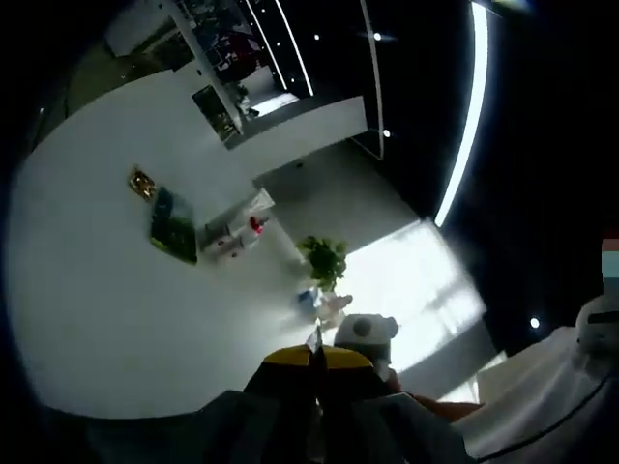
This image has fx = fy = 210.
<question>I need to know: is point (372, 240) over 2 meters from the camera?</question>
<answer>yes</answer>
<question>I need to know: is point (292, 280) over 2.6 meters from the camera?</question>
<answer>no</answer>
<question>I need to know: is point (456, 233) over 4 meters from the camera?</question>
<answer>no</answer>
<question>I need to know: is point (348, 283) over 5.7 meters from the camera?</question>
<answer>no</answer>
<question>I need to know: is point (460, 158) over 2.4 meters from the camera?</question>
<answer>no</answer>
<question>I need to know: is point (176, 143) over 0.2 meters from the camera?</question>
<answer>yes</answer>
<question>What distance is point (210, 398) from the camera at? Reply in plain English.</question>
<answer>Estimated at 0.21 meters.</answer>
<question>Could you work out the distance between point (210, 398) and point (292, 280)? Reply in plain English.</question>
<answer>It comes to 0.95 meters.</answer>
